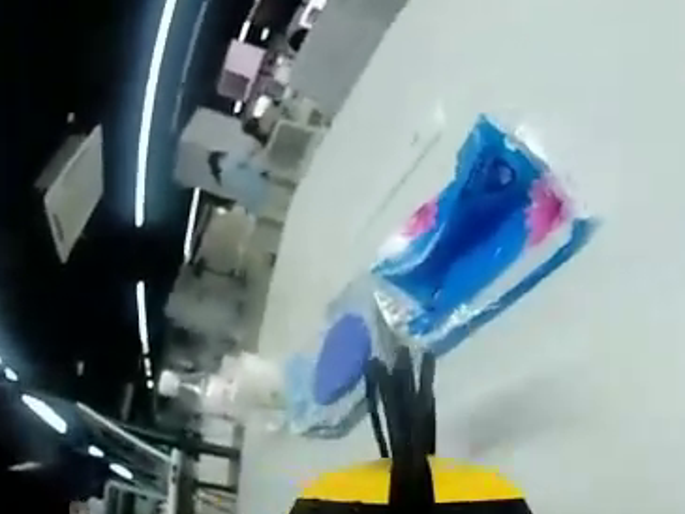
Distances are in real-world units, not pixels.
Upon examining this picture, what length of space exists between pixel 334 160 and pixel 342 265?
1.132 ft

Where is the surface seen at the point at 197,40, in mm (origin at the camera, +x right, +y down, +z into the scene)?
(-2047, -2911, 4551)

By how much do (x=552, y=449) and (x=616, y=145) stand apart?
0.133m

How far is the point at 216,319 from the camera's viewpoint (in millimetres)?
5319

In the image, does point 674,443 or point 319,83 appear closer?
point 674,443

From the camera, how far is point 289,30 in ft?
9.854

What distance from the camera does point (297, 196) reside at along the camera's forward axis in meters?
1.138

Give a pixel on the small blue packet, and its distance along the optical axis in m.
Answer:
(485,227), 0.203 m

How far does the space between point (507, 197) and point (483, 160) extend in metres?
0.026

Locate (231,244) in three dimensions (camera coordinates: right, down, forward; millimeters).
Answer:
(-1526, -178, 5319)

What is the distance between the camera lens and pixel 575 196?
15.3cm

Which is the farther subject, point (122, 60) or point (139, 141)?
point (139, 141)

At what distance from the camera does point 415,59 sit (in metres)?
0.484

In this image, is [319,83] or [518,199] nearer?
[518,199]

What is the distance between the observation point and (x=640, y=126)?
0.414 ft

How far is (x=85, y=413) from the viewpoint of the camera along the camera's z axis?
2.290 feet

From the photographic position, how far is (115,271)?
457.0cm

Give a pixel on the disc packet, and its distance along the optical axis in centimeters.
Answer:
(334, 359), 35.5 centimeters

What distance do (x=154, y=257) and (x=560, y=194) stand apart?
5.845 meters
